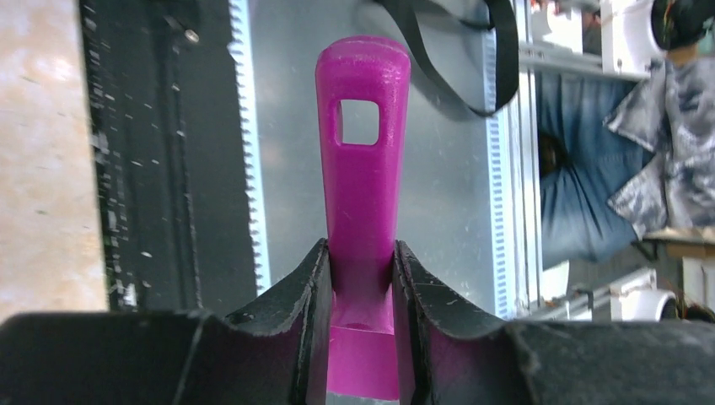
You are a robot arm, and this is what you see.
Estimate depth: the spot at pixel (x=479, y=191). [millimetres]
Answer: I'd estimate 532 millimetres.
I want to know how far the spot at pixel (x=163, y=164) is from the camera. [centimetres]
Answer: I'd say 31.8 centimetres.
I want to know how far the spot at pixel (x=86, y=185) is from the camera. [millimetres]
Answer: Looks like 292 millimetres.
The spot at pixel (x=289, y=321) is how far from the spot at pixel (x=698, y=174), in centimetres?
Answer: Roughly 98.1 centimetres in a straight line.
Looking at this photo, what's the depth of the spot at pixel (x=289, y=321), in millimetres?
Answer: Somewhere near 69 millimetres.
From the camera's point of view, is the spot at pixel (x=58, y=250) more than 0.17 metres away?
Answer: yes
